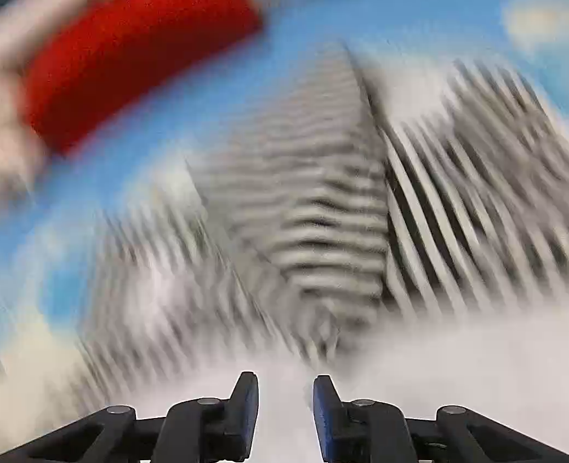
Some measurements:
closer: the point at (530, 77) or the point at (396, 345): The point at (396, 345)
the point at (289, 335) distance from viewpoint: 29 cm
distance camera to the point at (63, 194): 88 cm
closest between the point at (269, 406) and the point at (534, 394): The point at (534, 394)
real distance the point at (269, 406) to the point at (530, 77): 43 cm
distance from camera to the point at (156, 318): 37 cm
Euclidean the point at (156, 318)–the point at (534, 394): 32 cm
